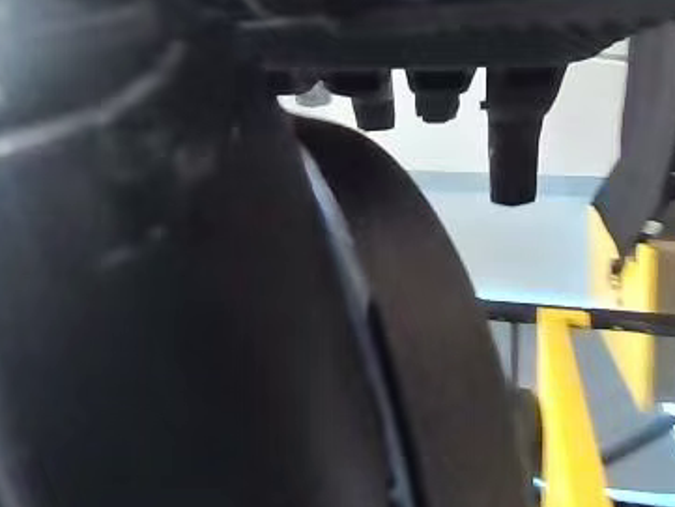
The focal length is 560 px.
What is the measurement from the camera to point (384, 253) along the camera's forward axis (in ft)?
0.280

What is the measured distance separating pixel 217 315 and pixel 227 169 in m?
0.016

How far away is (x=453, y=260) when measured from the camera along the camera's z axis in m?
0.095

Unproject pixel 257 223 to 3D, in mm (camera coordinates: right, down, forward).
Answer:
(-9, -3, 63)

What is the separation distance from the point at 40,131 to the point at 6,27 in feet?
0.034

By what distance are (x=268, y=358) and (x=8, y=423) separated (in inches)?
1.01

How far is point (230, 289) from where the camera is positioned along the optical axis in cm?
6.1

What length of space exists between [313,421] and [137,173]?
0.033 metres

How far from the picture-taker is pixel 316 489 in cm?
6.6

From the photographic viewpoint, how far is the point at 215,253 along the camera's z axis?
62mm

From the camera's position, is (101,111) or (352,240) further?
(352,240)

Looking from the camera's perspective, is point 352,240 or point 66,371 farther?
point 352,240

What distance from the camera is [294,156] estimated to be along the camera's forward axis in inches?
2.80

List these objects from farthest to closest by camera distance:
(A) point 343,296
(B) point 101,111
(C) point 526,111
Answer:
(C) point 526,111, (A) point 343,296, (B) point 101,111

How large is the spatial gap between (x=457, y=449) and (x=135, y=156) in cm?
5.7

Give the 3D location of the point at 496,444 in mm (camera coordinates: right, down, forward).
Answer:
(23, 28, 87)

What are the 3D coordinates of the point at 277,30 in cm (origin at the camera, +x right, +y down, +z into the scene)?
(-0.7, -2.4, 6.1)

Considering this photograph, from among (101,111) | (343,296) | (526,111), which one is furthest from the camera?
(526,111)

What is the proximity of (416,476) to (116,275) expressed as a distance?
44 mm

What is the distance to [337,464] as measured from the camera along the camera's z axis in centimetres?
6.7

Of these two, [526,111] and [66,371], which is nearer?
[66,371]

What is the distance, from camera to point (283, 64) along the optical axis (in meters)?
0.069

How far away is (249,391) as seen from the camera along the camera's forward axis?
0.063m
